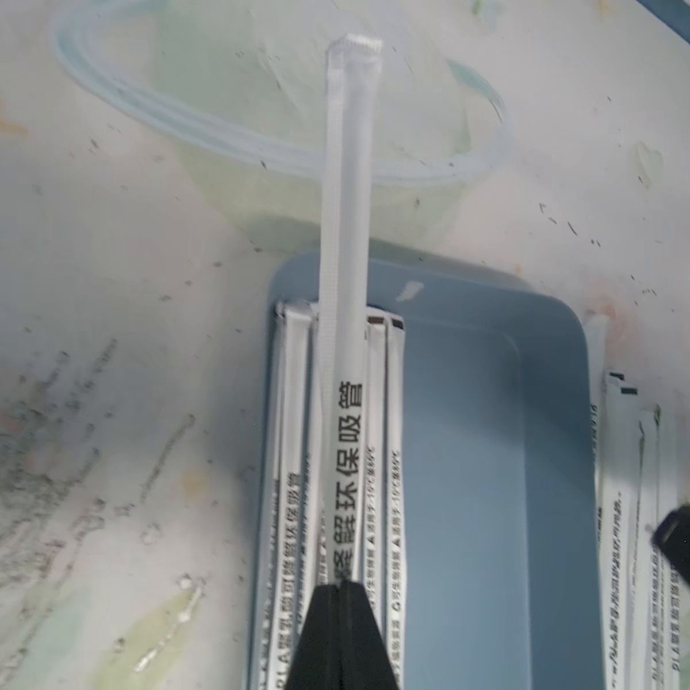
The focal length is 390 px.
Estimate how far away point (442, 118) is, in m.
0.258
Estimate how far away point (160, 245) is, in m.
0.186
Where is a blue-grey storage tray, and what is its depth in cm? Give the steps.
Pixel: (505, 628)
Endpoints: (404, 479), (593, 467)
Size in pixels = √((593 − 404)² + (479 − 467)²) = 189 px
True size ≈ 10.4 cm
Distance from the camera = focal length × true size / size in pixels = 390 × 10.4 / 189 = 21.5 cm
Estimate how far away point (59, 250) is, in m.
0.171
